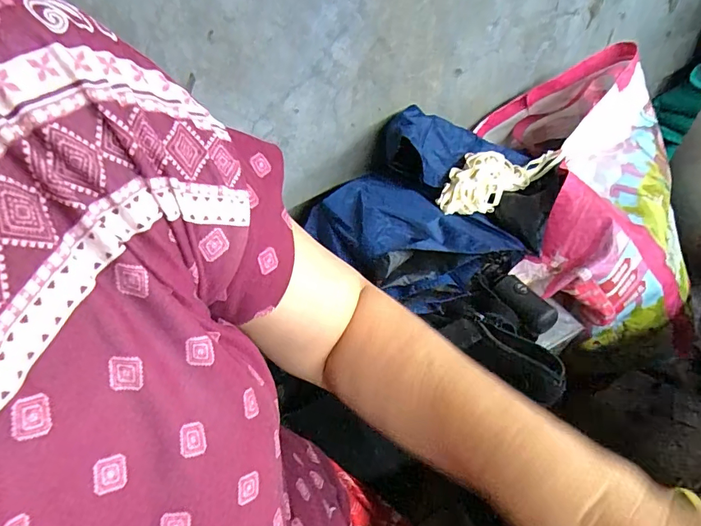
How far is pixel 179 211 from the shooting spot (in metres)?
0.19

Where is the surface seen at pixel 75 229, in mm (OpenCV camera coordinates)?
(-102, -12, 158)

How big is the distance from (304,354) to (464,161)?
1.167 ft

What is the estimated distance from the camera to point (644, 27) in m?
0.68

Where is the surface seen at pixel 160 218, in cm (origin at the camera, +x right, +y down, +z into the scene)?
(-8.0, -1.9, 18.1)

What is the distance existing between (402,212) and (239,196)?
0.27 meters

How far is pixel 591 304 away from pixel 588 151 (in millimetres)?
216

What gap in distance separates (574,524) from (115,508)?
18.3 cm

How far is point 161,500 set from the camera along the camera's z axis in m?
0.18

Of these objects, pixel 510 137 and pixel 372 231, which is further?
pixel 510 137

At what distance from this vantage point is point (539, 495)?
0.590 ft

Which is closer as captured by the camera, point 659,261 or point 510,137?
point 659,261

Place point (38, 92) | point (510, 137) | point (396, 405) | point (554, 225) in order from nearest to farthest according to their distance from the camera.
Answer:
1. point (38, 92)
2. point (396, 405)
3. point (554, 225)
4. point (510, 137)

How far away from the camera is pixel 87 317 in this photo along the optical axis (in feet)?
0.52

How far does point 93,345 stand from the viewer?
0.16 m

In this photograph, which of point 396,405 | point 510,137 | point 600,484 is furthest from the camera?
point 510,137

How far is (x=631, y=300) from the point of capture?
0.43m

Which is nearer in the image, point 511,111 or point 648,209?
point 648,209

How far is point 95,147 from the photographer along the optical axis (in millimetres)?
165

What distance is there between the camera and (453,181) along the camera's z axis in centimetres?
50.3

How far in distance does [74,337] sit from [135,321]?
2.2 centimetres

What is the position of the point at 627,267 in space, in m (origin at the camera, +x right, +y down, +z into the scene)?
(0.271, 0.005, 0.418)

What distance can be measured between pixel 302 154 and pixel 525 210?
0.882 ft
